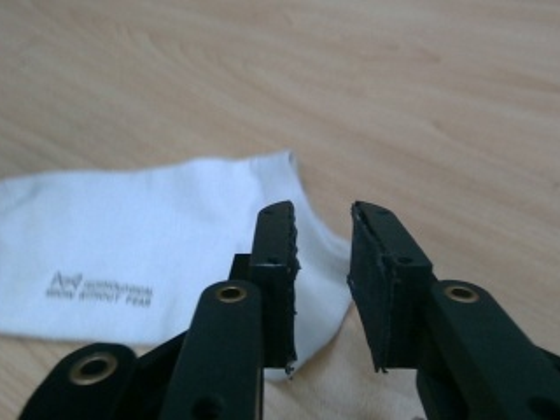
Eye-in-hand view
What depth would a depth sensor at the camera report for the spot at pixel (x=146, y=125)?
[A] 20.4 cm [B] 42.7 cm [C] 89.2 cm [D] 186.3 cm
[A] 20.4 cm
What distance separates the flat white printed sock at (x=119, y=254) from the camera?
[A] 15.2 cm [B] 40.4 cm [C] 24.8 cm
[A] 15.2 cm
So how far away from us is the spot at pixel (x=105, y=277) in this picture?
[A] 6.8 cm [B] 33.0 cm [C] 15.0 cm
[C] 15.0 cm
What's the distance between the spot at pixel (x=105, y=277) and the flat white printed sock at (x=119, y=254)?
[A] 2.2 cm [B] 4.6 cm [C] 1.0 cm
[C] 1.0 cm
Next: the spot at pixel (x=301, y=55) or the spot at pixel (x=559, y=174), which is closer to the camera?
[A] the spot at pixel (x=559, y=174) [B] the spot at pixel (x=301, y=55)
[A] the spot at pixel (x=559, y=174)
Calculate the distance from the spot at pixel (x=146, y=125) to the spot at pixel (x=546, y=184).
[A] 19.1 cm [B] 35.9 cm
[A] 19.1 cm
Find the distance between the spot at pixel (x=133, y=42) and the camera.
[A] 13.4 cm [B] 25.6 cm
[B] 25.6 cm
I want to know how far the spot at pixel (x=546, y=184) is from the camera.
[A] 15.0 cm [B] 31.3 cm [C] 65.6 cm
[A] 15.0 cm
